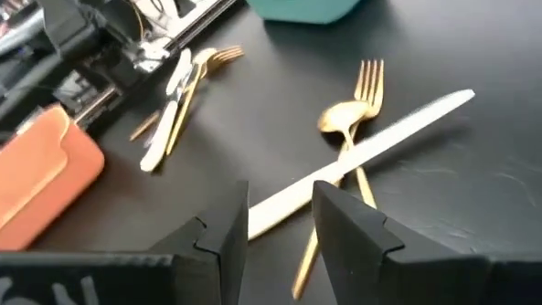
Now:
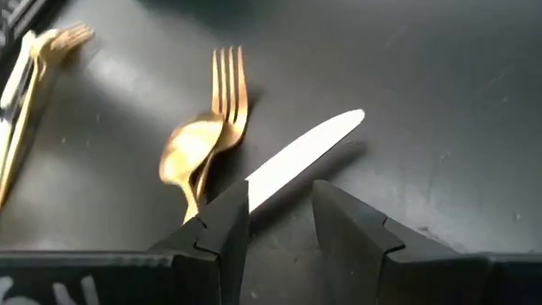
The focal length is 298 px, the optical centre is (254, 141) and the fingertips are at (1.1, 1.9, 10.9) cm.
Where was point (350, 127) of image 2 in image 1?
[460, 102]
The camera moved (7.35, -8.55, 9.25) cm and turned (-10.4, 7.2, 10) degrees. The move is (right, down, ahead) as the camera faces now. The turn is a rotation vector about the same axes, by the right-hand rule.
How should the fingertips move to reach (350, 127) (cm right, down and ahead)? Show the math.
Match in image 1: (460, 102)
Lens distortion: small
Corrected for the turn = (460, 102) rotated by (10.4, -7.2, -10) degrees = (403, 18)
Shift in y = 18 - 127 = -109 px
Pixels from centre = 18 - 141 = -123 px
Depth = (focal length × move down - pixels from centre × move ahead) / shift = (298 × (-8.55) - (-123) × 9.25) / (-109) = (-2547.9 - (-1137.75)) / (-109) = -1410.15 / (-109) = 12.9 cm
Right of the camera = (x - centre x) × depth / focal length = (350 - 254) × 12.9 / 298 = 4.2 cm
Down from the camera = (y - centre y) × depth / focal length = (127 - 141) × 12.9 / 298 = -0.6 cm
From the fingertips = (right, down, depth) - fingertips = (4.2, -0.6, 12.9) - (1.1, 1.9, 10.9) = (3.1, -2.5, 2.0) cm
Between the fingers? no
